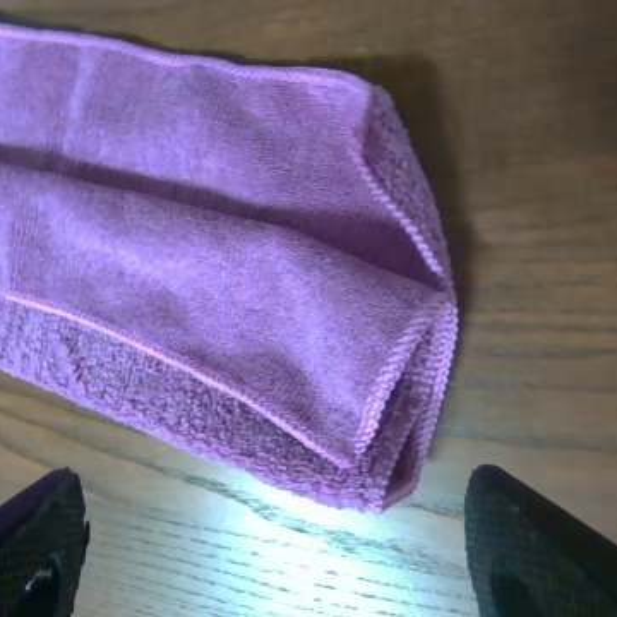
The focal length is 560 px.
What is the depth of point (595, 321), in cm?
15.9
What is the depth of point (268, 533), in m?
0.210
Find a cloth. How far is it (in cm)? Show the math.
Position in the image: (129, 215)
Edges: (70, 399), (208, 59)
Span in the image = sqrt((208 - 70)**2 + (399 - 59)**2) = 367 px
True span ~ 13.9 cm
Distance from the camera = focal length * true span / span in the image = 560 * 13.9 / 367 = 21.2 cm
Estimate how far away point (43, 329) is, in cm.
22.6
